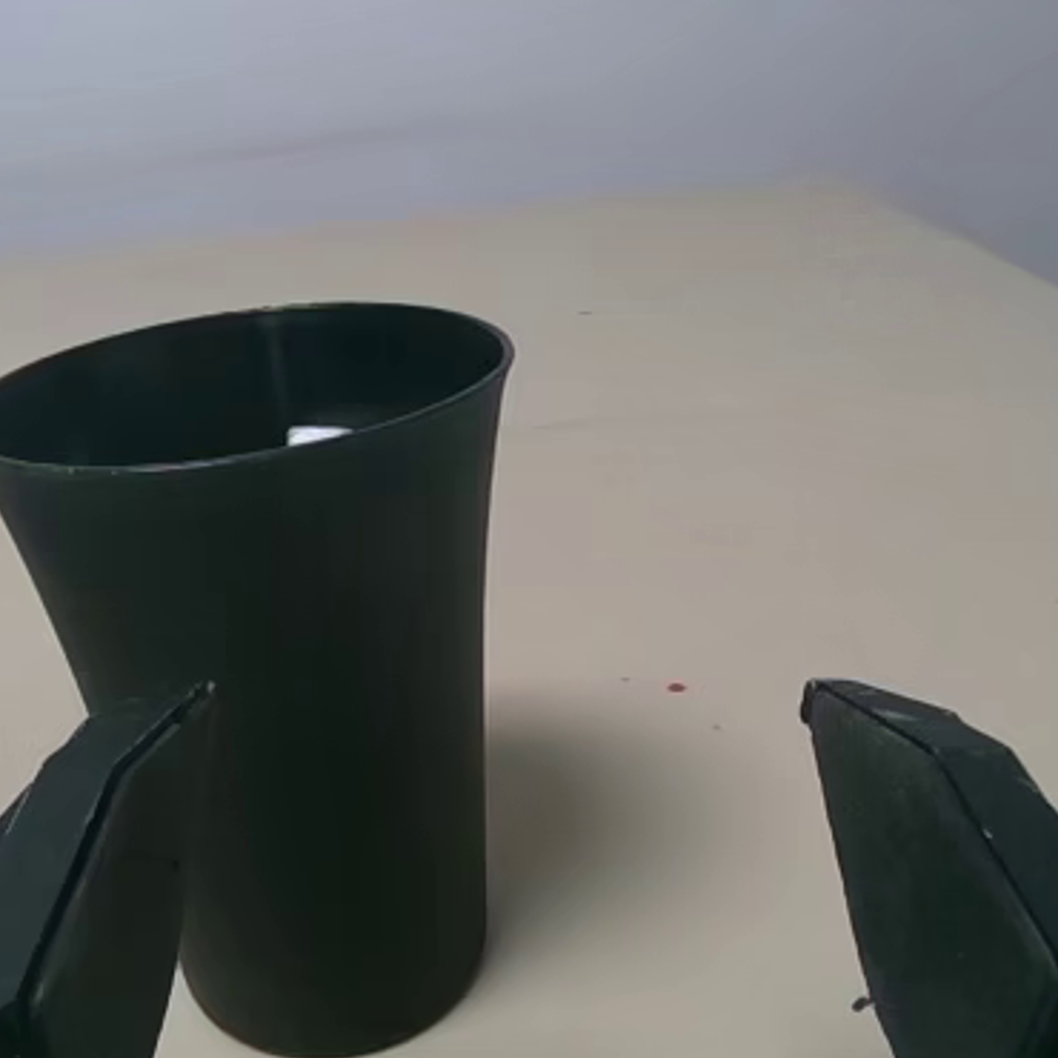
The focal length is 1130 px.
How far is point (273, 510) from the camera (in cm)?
14.4
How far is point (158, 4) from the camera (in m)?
1.04
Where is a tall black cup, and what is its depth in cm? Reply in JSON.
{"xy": [195, 547], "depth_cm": 14.5}
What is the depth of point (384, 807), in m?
0.18
